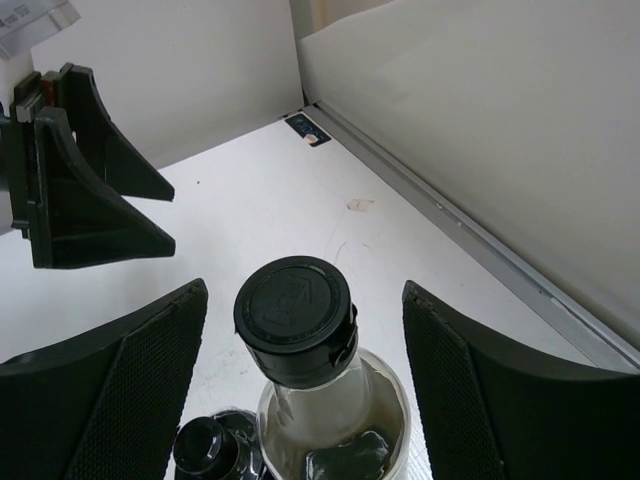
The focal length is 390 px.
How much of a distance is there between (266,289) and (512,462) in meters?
0.066

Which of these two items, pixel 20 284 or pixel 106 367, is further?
pixel 20 284

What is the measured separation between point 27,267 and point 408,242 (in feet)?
1.609

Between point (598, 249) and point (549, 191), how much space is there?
0.065 meters

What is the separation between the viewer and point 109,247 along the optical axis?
0.271 meters

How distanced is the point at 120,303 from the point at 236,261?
13.8cm

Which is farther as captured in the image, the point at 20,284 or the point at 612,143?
the point at 20,284

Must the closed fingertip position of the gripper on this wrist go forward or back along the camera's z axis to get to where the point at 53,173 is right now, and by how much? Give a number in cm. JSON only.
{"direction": "forward", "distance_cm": 8.1}

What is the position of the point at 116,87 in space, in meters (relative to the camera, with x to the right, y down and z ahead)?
(-0.307, -0.239, 0.584)

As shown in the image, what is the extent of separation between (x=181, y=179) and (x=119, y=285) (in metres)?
0.200

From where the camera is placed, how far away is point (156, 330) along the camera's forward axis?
0.335 ft

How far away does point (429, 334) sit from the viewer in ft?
0.366

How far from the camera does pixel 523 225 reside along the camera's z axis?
406 mm

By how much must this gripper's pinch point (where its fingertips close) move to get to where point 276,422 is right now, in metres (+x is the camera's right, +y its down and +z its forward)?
(-0.011, 0.053, 0.004)

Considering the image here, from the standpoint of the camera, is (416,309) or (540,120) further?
(540,120)

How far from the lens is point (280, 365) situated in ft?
0.312

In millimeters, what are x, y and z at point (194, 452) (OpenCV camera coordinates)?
(-59, 97, 182)

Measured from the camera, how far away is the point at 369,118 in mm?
584

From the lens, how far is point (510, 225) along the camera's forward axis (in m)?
0.423

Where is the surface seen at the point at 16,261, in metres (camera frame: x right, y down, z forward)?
(-0.409, 0.021, 0.521)

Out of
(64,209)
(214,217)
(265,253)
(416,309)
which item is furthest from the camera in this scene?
(214,217)

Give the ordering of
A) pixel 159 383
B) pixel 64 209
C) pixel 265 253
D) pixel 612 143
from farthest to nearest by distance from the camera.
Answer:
1. pixel 265 253
2. pixel 612 143
3. pixel 64 209
4. pixel 159 383

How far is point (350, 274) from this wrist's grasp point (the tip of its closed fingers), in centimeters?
27.5

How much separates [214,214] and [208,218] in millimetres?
10

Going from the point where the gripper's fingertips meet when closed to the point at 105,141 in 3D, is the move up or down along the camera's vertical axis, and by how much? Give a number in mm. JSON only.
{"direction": "up", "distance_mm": 103}

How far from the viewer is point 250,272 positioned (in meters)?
0.445

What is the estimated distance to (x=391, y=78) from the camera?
49.3cm
